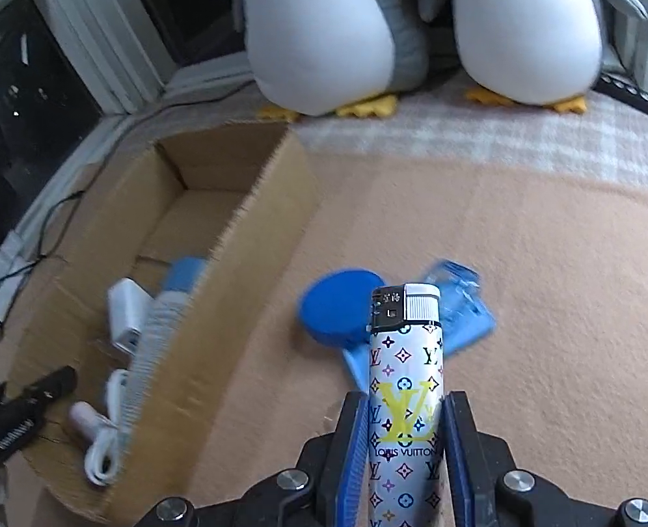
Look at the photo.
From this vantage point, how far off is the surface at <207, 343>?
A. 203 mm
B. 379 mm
A. 203 mm
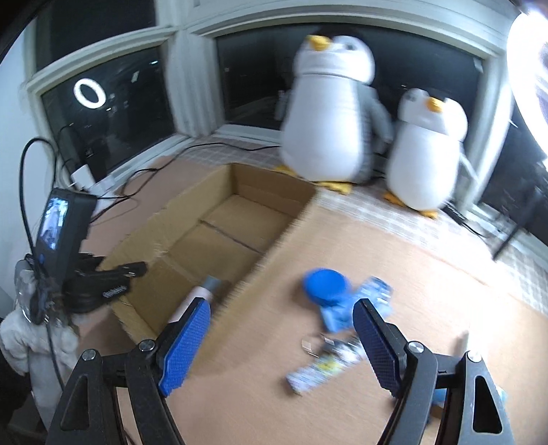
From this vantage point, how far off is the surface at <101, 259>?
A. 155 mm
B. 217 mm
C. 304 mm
B. 217 mm
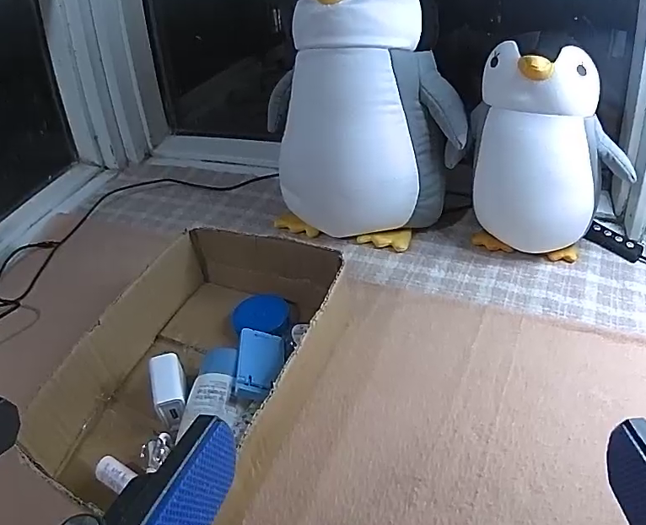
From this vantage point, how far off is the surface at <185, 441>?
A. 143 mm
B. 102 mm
B. 102 mm
